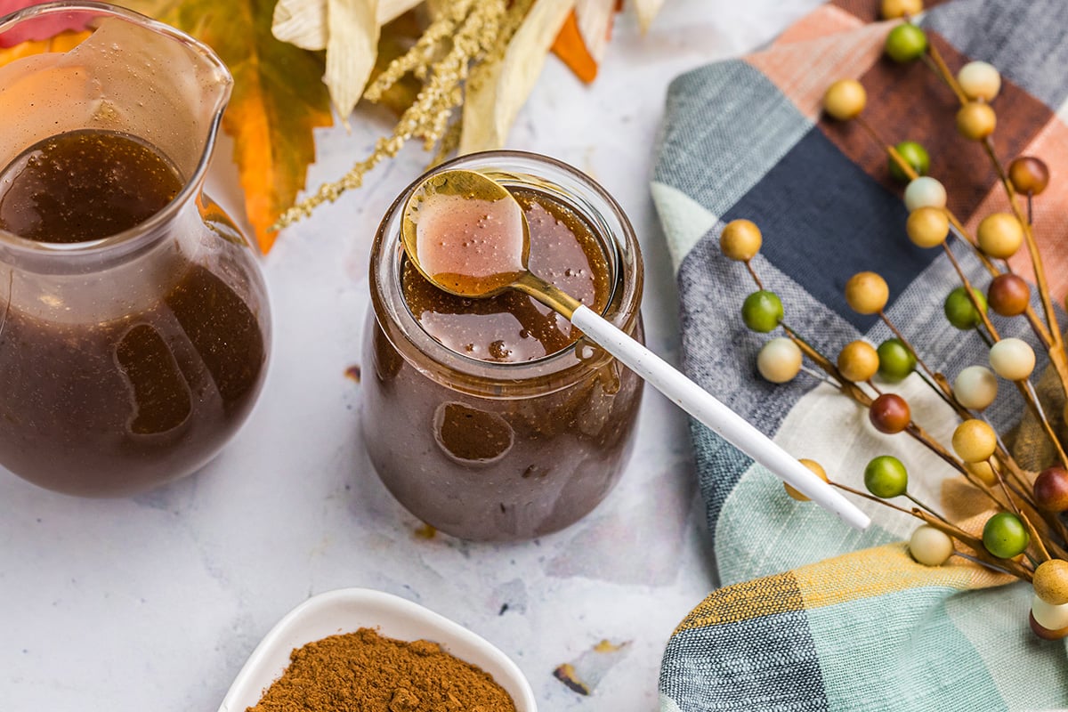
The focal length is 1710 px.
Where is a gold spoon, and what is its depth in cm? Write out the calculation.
Pixel: (497, 262)
Edge pixels: (410, 196), (865, 525)
Apparent size = sqrt((865 - 410)^2 + (525 - 196)^2) = 561 px
Physical size: about 14.4 cm
Depth = focal length * physical size / apparent size = 1710 * 14.4 / 561 = 43.9 cm
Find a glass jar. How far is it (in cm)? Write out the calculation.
Pixel: (502, 408)
Edge pixels: (466, 536), (550, 158)
Apparent size = sqrt((550 - 466)^2 + (536 - 158)^2) = 387 px
Physical size: about 10.2 cm
Depth = focal length * physical size / apparent size = 1710 * 10.2 / 387 = 45.1 cm
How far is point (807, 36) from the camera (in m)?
0.566
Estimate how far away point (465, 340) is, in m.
0.434
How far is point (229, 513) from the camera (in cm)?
50.1
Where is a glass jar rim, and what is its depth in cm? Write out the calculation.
Pixel: (524, 370)
Edge pixels: (394, 347), (625, 214)
Apparent size = sqrt((625 - 394)^2 + (347 - 214)^2) = 267 px
Physical size: about 6.8 cm
Depth = focal length * physical size / apparent size = 1710 * 6.8 / 267 = 43.6 cm
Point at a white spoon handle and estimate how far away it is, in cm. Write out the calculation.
Pixel: (715, 414)
Edge pixels: (576, 311), (866, 528)
Apparent size = sqrt((866 - 576)^2 + (528 - 311)^2) = 362 px
Physical size: about 8.7 cm
Depth = focal length * physical size / apparent size = 1710 * 8.7 / 362 = 41.1 cm
